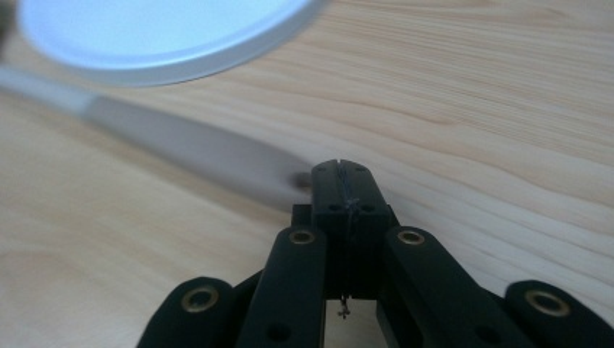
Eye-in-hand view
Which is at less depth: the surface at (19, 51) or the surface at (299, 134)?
surface at (299, 134)
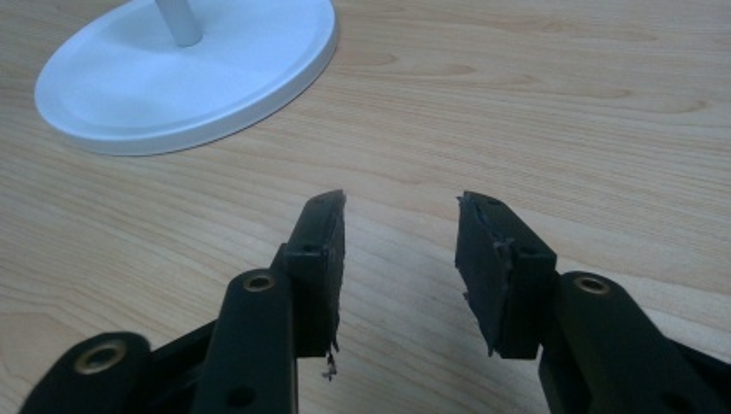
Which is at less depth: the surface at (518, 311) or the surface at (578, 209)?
surface at (518, 311)
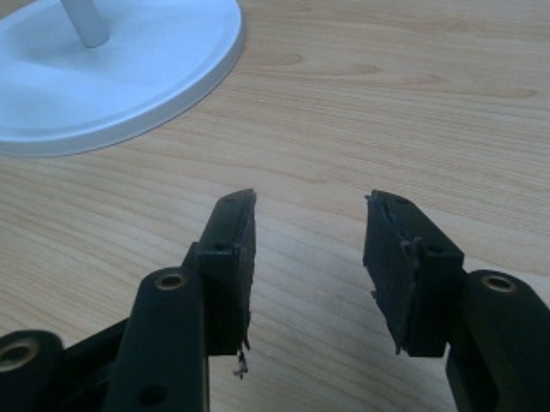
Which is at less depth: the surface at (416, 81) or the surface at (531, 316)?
surface at (531, 316)
